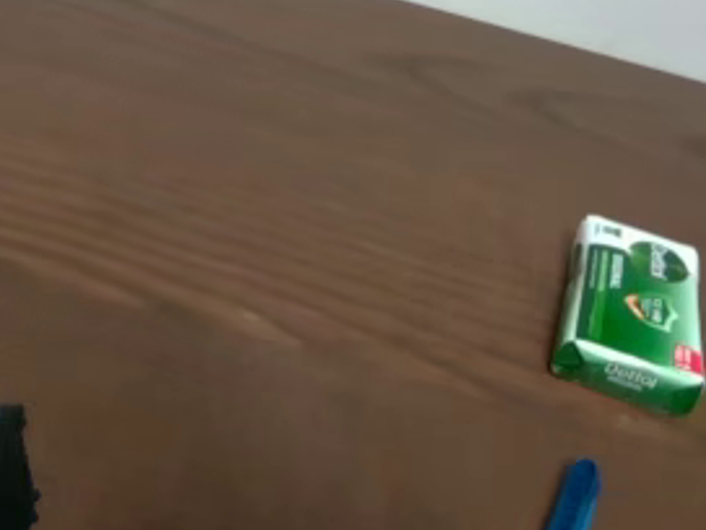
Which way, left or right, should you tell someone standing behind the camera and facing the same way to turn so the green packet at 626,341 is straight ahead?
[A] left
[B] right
[B] right
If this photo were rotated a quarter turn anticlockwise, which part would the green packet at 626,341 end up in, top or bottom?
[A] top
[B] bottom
[A] top
